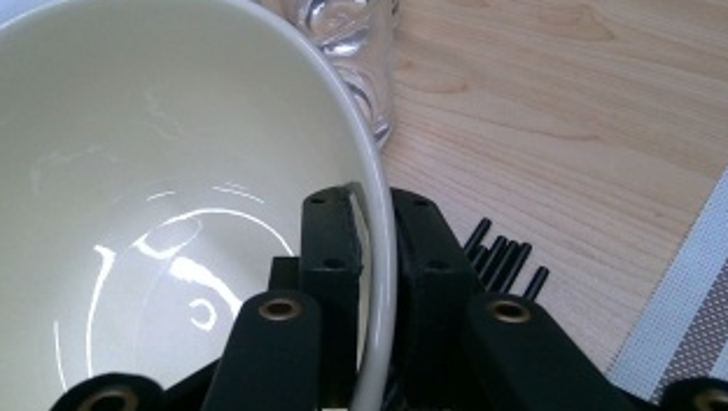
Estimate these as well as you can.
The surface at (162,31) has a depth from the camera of 14.4 centimetres.
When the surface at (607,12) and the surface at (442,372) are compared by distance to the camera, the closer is the surface at (442,372).
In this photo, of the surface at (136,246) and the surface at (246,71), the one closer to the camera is the surface at (246,71).
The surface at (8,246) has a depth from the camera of 16.6 centimetres.
